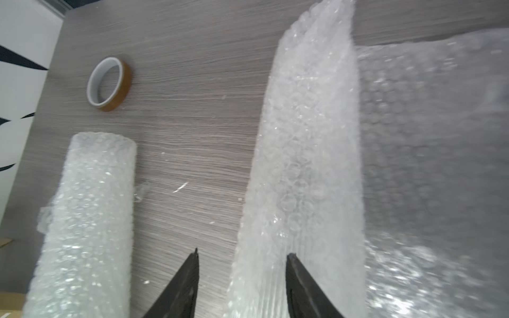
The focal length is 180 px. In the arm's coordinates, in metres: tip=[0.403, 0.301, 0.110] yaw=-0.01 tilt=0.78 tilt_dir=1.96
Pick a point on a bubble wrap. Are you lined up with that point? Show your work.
Bubble wrap: pixel (80, 285)
Spot straight below the gripper: (280, 236)
Error right in the image ≈ -0.182 m
Error up in the image ≈ -0.043 m
Image right, in the arm's axes = (cos(yaw), sin(yaw)) = (cos(-0.01), sin(-0.01)) = (1.000, -0.010)
Image up, in the arm's axes = (-sin(yaw), cos(yaw)) = (0.010, 1.000)
Move = error right * image right + error up * image up = -0.182 * (1.000, -0.010) + (-0.043) * (0.010, 1.000) = (-0.182, -0.041) m
Goal = tip + move = (0.403, 0.301) + (-0.182, -0.041) = (0.221, 0.260) m
Length of the move = sqrt((-0.182)^2 + (-0.041)^2) = 0.187 m
Lined up (within 0.02 m)? 0.187 >= 0.02, so no
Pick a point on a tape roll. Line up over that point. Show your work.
Tape roll: pixel (110, 62)
Spot straight below the gripper: (280, 236)
Error right in the image ≈ -0.289 m
Error up in the image ≈ 0.260 m
Image right, in the arm's axes = (cos(yaw), sin(yaw)) = (cos(-0.01), sin(-0.01)) = (1.000, -0.010)
Image up, in the arm's axes = (-sin(yaw), cos(yaw)) = (0.010, 1.000)
Move = error right * image right + error up * image up = -0.289 * (1.000, -0.010) + 0.260 * (0.010, 1.000) = (-0.286, 0.263) m
Goal = tip + move = (0.403, 0.301) + (-0.286, 0.263) = (0.117, 0.564) m
Length of the move = sqrt((-0.286)^2 + 0.263^2) = 0.389 m
Lined up before moving (within 0.02 m)? 0.389 >= 0.02, so no
